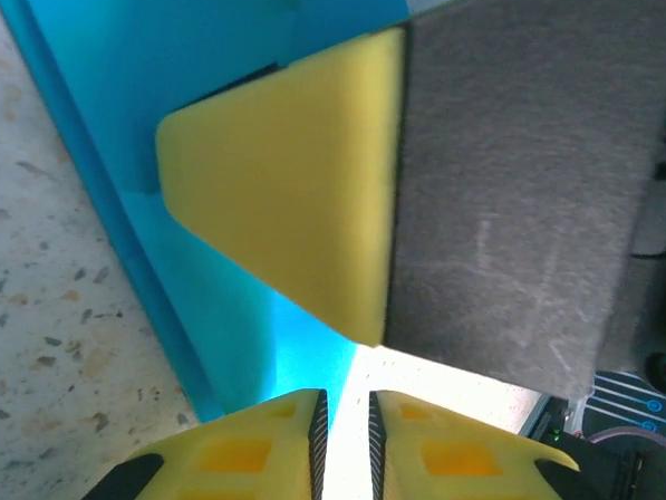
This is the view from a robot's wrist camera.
Using depth, how far is the spot at pixel [626, 398] from the spot at pixel [32, 189] (inches)? Tell me briefly.
That's roughly 29.0 inches.

How far is the spot at pixel [592, 424] located from the spot at pixel [32, 377] (inches)? Tell me briefly.
About 28.0 inches, straight-line.

I need the actual distance from the spot at pixel [54, 488] to the spot at pixel [219, 343], not the on-screen one. Give it in inches. Tell me briefly.
Estimated: 1.4 inches.

Quick sanity check: the spot at pixel [192, 300] more than 2.2 inches out from the camera?
Yes

